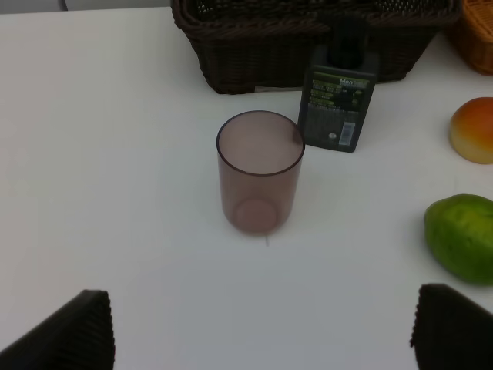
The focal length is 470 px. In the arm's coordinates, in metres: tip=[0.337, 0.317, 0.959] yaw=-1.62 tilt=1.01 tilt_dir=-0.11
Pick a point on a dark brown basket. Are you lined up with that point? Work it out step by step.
Dark brown basket: pixel (250, 44)
Where the gripper would land if it went straight down: below the picture
Offset right in the picture ≈ 0.018 m
Offset up in the picture ≈ 0.335 m
Picture right, in the arm's axes = (cos(yaw), sin(yaw)) = (cos(-1.62), sin(-1.62)) = (-0.049, -0.999)
Picture up, in the arm's axes = (-sin(yaw), cos(yaw)) = (0.999, -0.049)
Move = offset right × picture right + offset up × picture up = 0.018 × (-0.049, -0.999) + 0.335 × (0.999, -0.049) = (0.334, -0.034) m
Target = tip + move = (0.337, 0.317) + (0.334, -0.034) = (0.671, 0.283) m
Distance to move = √(0.334² + (-0.034)²) = 0.336 m
Lined up (within 0.02 m)? 0.336 ≥ 0.02, so no
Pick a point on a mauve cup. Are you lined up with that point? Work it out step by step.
Mauve cup: pixel (260, 144)
Where the gripper would land if it went straight down: below the picture
Offset right in the picture ≈ 0.025 m
Offset up in the picture ≈ 0.204 m
Picture right, in the arm's axes = (cos(yaw), sin(yaw)) = (cos(-1.62), sin(-1.62)) = (-0.049, -0.999)
Picture up, in the arm's axes = (-sin(yaw), cos(yaw)) = (0.999, -0.049)
Move = offset right × picture right + offset up × picture up = 0.025 × (-0.049, -0.999) + 0.204 × (0.999, -0.049) = (0.203, -0.035) m
Target = tip + move = (0.337, 0.317) + (0.203, -0.035) = (0.540, 0.282) m
Distance to move = √(0.203² + (-0.035)²) = 0.206 m
Lined up (within 0.02 m)? 0.206 ≥ 0.02, so no
